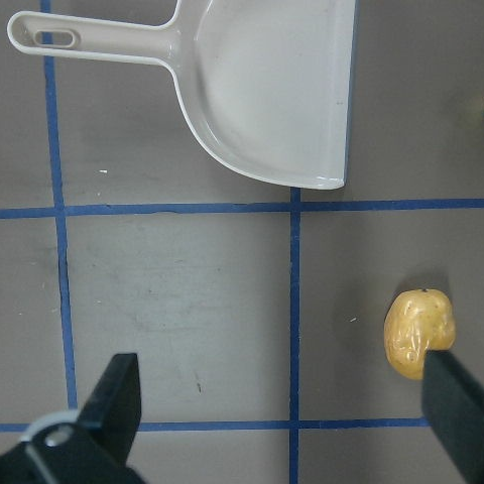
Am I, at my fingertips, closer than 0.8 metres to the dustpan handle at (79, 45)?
Yes.
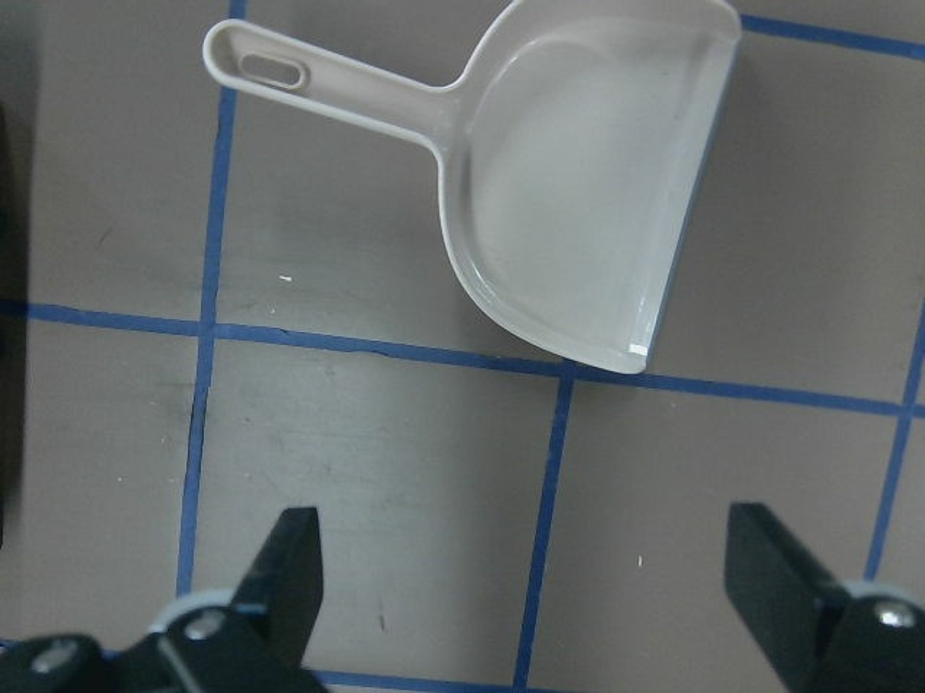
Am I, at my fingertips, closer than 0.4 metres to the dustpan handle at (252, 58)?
Yes.
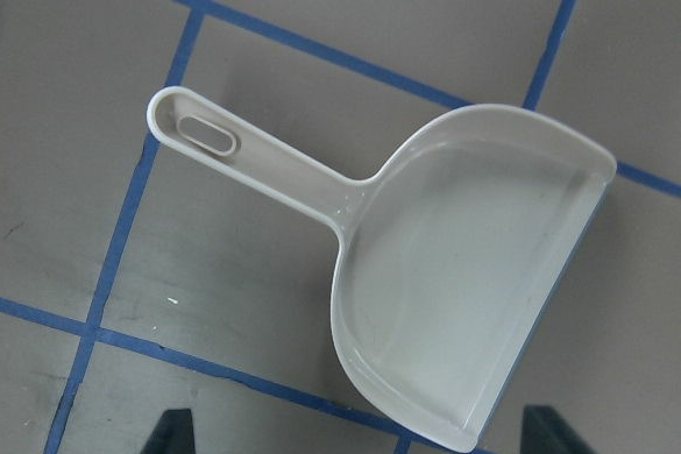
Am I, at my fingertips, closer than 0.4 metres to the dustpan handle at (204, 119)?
Yes.
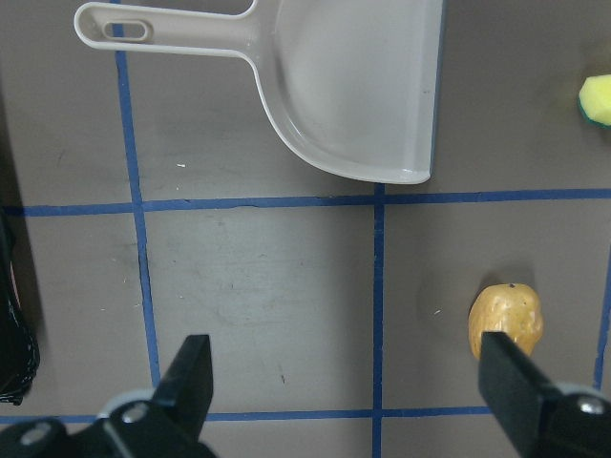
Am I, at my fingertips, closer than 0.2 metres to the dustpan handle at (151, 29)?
No.
